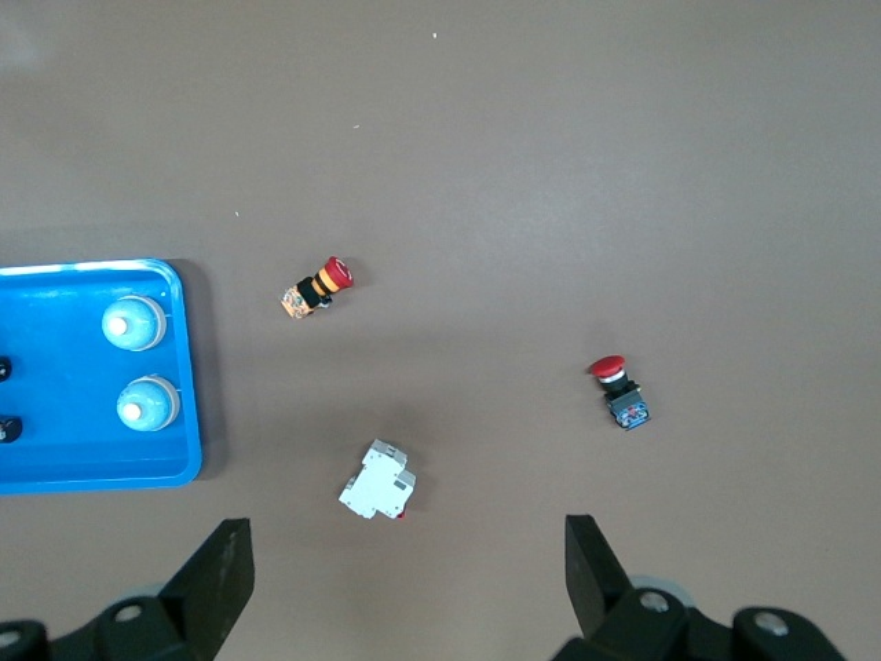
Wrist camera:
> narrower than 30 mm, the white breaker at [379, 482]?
No.
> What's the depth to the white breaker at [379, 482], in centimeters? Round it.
It's roughly 60 cm from the lens.
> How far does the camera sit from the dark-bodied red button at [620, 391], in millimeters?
That's 583 mm.
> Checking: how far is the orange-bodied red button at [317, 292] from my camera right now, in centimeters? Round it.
58 cm from the camera.
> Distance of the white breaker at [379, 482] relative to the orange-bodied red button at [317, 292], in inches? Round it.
Looks like 9 in.
